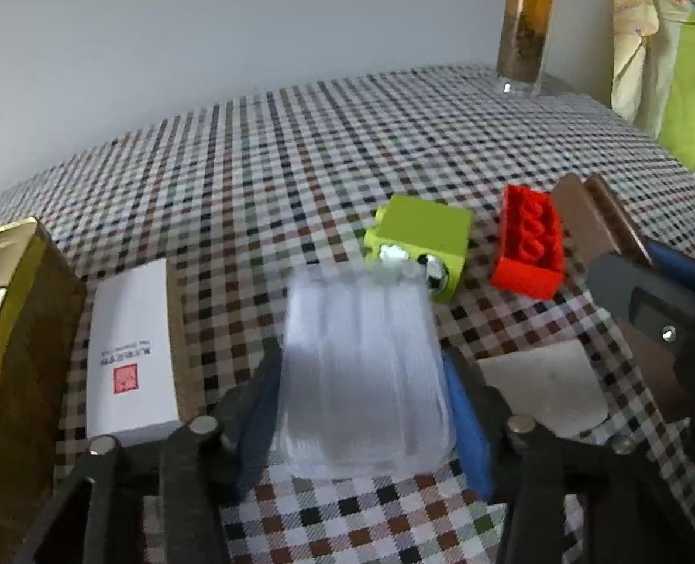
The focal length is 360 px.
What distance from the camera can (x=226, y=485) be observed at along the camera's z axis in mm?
66

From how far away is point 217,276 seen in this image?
0.568 feet

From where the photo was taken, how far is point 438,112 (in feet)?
0.944

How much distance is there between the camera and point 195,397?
0.130 meters

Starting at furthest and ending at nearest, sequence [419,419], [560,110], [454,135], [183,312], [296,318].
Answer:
[560,110] → [454,135] → [183,312] → [296,318] → [419,419]

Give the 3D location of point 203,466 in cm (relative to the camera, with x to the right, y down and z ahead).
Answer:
(-3.2, 4.0, 6.6)

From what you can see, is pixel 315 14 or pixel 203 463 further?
pixel 315 14

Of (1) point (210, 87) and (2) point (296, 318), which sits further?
(1) point (210, 87)

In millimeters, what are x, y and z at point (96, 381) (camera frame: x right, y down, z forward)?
(-95, 39, 107)

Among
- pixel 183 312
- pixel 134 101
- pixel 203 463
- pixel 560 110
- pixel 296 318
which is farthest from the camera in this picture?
pixel 560 110

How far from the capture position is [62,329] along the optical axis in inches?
5.43

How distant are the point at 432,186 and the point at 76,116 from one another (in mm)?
365

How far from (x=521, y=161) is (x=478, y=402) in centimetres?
21.6

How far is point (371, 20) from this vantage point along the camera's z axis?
310 mm

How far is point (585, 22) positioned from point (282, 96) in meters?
0.490

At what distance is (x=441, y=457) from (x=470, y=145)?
230 millimetres

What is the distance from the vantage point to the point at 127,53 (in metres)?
0.248

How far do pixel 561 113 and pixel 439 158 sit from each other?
20.4cm

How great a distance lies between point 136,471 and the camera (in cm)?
6.5

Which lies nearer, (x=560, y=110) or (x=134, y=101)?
(x=134, y=101)

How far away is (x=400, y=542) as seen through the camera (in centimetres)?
9.6

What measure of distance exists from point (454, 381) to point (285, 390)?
52 mm

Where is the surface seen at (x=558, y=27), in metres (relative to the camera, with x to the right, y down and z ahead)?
(0.309, -0.373, 0.357)
